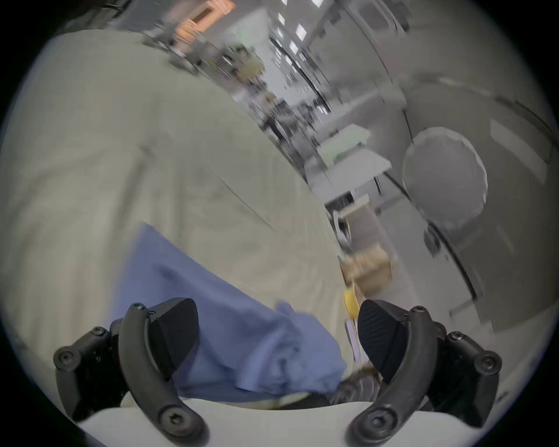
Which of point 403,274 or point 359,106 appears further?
point 359,106

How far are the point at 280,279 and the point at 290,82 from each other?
738.0cm

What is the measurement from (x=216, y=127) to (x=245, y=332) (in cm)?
52.4

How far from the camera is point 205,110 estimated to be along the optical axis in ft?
1.37

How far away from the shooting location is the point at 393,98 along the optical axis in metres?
2.84

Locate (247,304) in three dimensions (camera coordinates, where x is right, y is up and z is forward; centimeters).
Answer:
(-4.4, -11.1, 20.9)

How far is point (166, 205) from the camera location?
7.24 inches

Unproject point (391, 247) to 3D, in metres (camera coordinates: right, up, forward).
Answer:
(0.777, -0.160, 0.978)

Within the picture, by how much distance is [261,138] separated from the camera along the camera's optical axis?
0.82 meters

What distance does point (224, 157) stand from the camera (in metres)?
0.38

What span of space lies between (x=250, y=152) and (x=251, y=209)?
306mm

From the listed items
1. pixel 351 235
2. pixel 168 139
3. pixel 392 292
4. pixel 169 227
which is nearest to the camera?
pixel 169 227

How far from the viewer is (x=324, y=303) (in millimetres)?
469

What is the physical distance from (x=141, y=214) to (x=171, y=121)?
0.801 ft

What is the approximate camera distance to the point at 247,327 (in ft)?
0.63

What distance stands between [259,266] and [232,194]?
0.16m

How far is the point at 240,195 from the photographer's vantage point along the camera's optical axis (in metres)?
0.36

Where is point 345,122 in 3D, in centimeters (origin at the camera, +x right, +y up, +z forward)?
(237.8, 368.6, 496.7)

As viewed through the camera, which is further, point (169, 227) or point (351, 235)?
point (351, 235)

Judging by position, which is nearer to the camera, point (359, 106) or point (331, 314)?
point (331, 314)

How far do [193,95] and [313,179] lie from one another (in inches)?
157.95

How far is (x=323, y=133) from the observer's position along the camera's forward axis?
5.21 metres

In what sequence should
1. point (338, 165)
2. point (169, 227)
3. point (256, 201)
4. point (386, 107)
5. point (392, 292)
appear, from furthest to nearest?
point (386, 107), point (338, 165), point (392, 292), point (256, 201), point (169, 227)
